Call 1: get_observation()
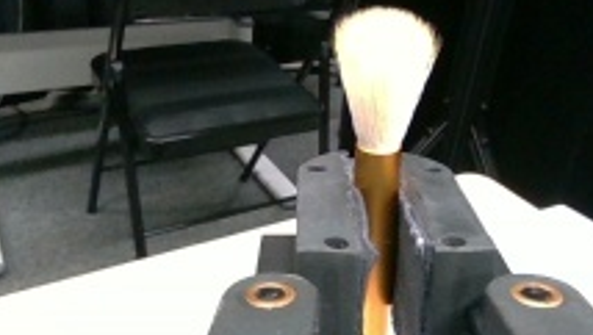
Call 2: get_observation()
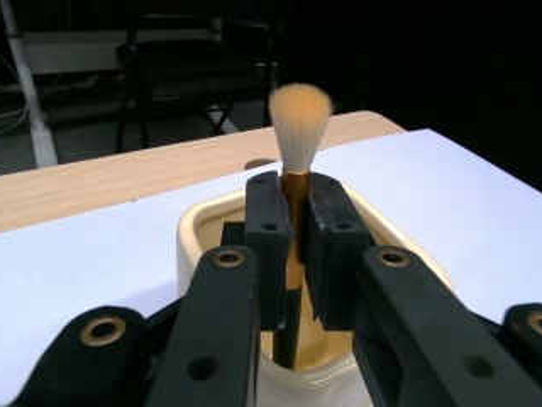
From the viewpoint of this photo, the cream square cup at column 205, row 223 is 14.4 centimeters away.
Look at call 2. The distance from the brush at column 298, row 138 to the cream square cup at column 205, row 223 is 6.5 centimeters.
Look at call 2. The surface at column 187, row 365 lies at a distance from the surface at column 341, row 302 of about 4.6 centimeters.
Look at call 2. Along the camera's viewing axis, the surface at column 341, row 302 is 8.6 centimeters out.
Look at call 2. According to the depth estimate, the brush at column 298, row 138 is 9.3 centimeters from the camera.
